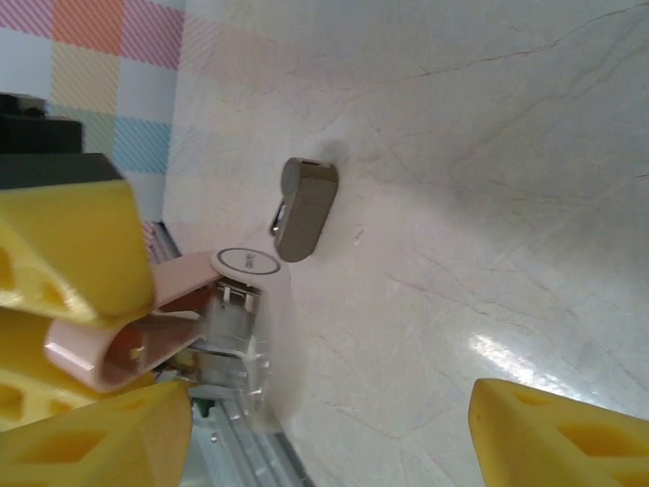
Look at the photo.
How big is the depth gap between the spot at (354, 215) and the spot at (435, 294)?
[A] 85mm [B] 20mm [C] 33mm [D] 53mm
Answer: D
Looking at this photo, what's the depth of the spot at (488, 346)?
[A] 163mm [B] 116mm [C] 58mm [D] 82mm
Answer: A
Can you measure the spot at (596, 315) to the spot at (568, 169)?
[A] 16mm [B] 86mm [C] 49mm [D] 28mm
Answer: C
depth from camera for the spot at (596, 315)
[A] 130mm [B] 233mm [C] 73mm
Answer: A
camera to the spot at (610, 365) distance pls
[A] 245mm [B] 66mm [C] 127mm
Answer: C
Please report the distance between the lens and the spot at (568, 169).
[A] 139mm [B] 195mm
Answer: A
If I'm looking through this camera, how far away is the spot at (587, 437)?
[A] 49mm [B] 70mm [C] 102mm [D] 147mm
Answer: B
